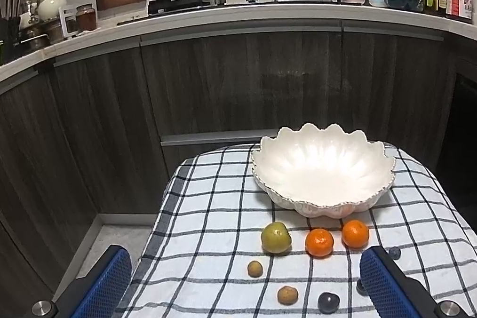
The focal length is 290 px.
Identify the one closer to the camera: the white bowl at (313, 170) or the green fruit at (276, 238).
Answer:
The green fruit is closer.
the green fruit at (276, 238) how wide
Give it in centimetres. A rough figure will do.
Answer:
Around 4 centimetres across.
